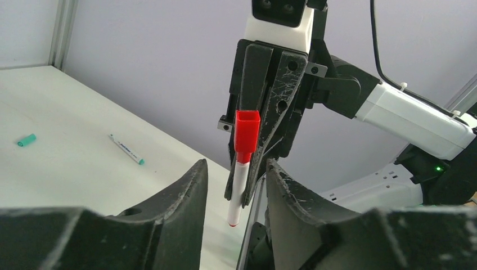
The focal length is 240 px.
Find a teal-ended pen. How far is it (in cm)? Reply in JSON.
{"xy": [30, 138], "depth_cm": 45.8}
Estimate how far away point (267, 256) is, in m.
0.46
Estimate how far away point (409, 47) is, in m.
0.58
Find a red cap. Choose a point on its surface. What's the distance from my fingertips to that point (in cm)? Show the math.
Where the fingertips would meet: at (237, 164), depth: about 14.9 cm
Red cap: at (247, 117), depth: about 14.7 cm
Ahead = object depth - fingertip depth = 14.7 - 14.9 = -0.2 cm
Right of the fingertips: about 0.6 cm
Down from the fingertips: about -2.9 cm
Total distance = sqrt(ahead^2 + right^2 + down^2) = sqrt((-0.2)^2 + 0.6^2 + (-2.9)^2) = 3.0 cm
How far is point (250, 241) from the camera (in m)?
0.52
